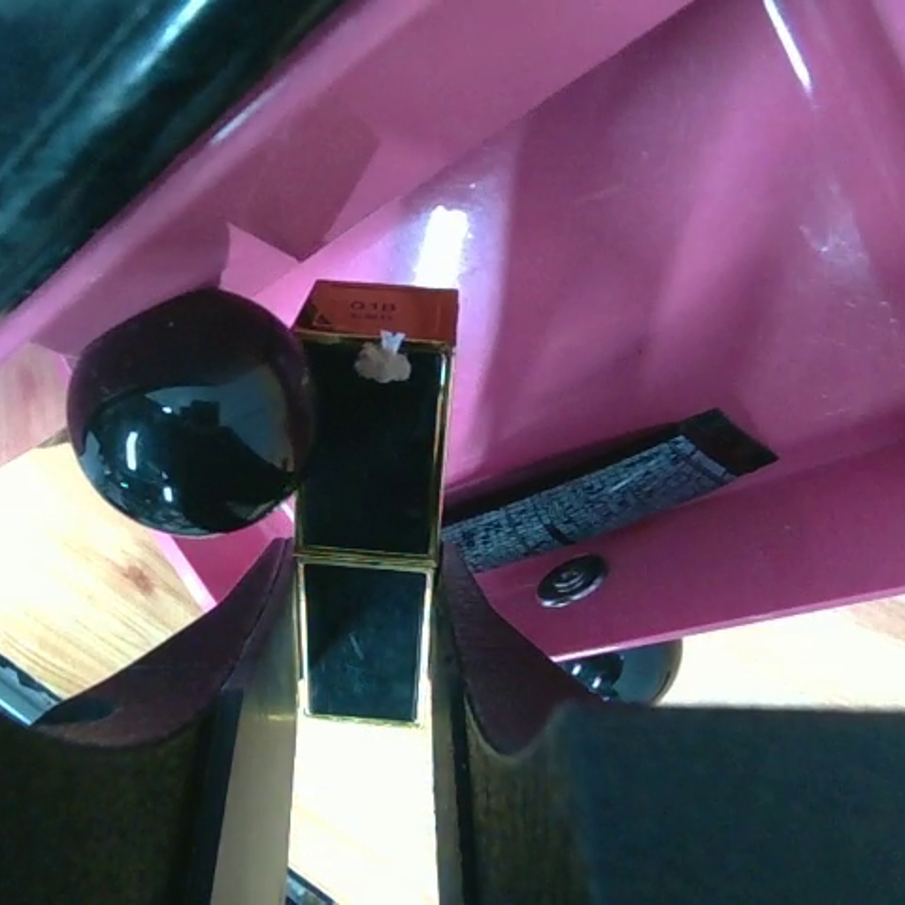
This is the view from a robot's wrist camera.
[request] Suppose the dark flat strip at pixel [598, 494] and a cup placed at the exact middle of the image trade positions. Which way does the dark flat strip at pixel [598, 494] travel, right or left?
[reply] Left
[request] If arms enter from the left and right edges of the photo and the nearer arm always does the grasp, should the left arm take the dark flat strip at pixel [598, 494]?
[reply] No
